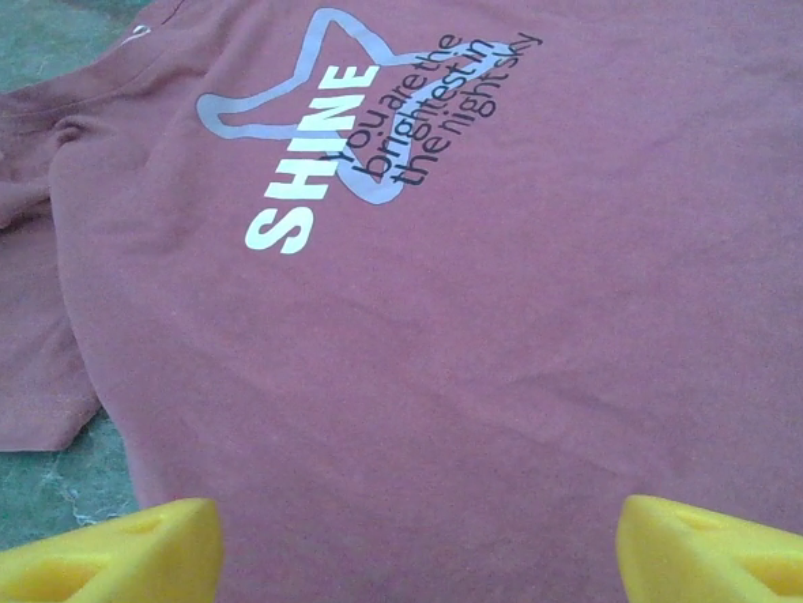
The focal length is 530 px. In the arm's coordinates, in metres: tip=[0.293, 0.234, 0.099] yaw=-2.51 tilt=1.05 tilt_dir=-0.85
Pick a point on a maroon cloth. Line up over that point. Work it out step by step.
Maroon cloth: pixel (421, 364)
Where the gripper would land: (458, 586)
Gap right in the image ≈ -0.011 m
Gap up in the image ≈ 0.077 m
Image right, in the arm's axes = (cos(yaw), sin(yaw)) = (cos(-2.51), sin(-2.51)) = (-0.807, -0.590)
Image up, in the arm's axes = (-sin(yaw), cos(yaw)) = (0.590, -0.807)
Move = gap right × image right + gap up × image up = -0.011 × (-0.807, -0.590) + 0.077 × (0.590, -0.807) = (0.054, -0.056) m
Goal = tip + move = (0.293, 0.234) + (0.054, -0.056) = (0.347, 0.178) m
Distance to move = √(0.054² + (-0.056)²) = 0.078 m
Lined up already (within 0.02 m)? 0.078 ≥ 0.02, so no
